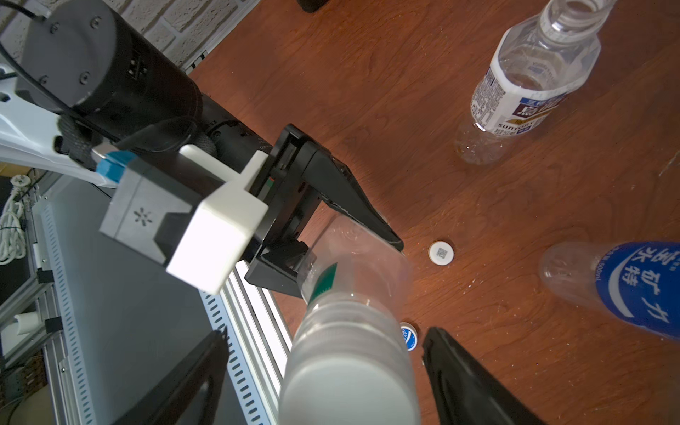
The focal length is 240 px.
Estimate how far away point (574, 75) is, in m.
0.16
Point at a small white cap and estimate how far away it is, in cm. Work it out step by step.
Location: (441, 252)
Opposite edges: (428, 251), (453, 255)
Apparent size = √((453 − 428)² + (255 − 251)²) = 25 px
Real size ≈ 3.2 cm
Distance = focal length × real size / apparent size = 240 × 3.2 / 25 = 30.7 cm
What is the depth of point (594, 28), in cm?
13.7
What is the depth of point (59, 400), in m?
0.52
